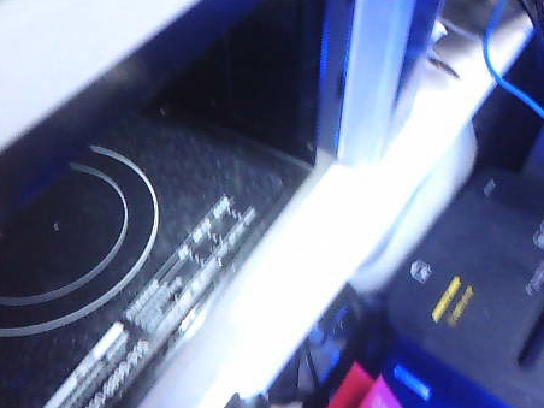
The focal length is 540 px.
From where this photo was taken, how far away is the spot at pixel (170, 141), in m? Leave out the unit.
0.448
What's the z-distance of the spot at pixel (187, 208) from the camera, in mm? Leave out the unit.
408
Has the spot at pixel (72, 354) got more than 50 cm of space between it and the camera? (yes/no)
no
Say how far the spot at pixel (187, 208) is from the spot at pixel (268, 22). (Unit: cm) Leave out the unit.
14.8
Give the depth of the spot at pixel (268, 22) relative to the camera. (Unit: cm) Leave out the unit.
34.2
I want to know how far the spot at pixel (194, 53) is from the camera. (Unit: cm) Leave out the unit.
20.6
